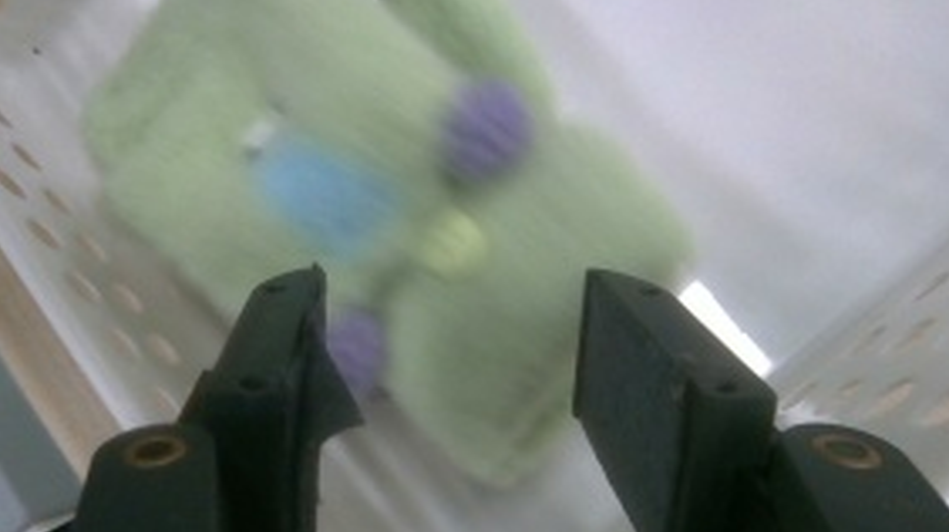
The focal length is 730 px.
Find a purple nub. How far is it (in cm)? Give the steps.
Position in the image: (489, 122)
Edges: (487, 82), (487, 176)
Span in the image = 176 - 82 = 94 px
Real span ≈ 1.3 cm
Depth = focal length · real span / span in the image = 730 · 1.3 / 94 = 10.1 cm
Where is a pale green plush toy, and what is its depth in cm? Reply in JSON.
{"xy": [324, 126], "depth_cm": 11.9}
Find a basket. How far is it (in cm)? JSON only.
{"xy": [826, 31], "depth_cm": 16.4}
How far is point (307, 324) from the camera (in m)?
0.08
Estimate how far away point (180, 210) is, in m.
0.12
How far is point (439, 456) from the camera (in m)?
0.16
